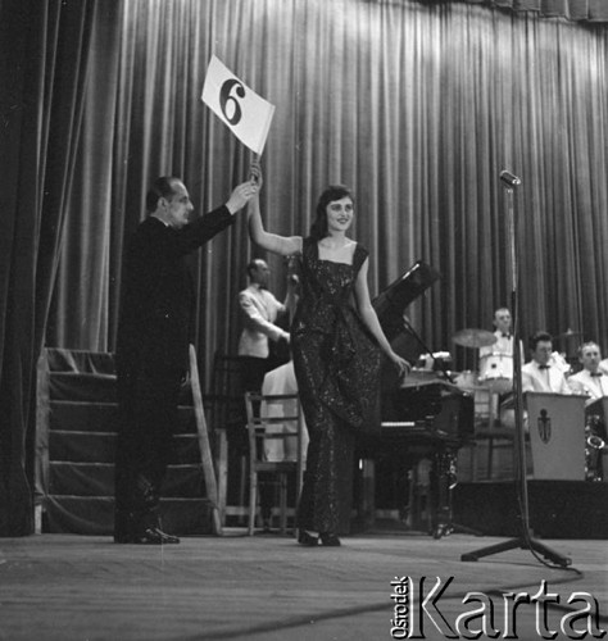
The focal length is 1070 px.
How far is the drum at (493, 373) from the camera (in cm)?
857.8
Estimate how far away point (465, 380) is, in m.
8.445
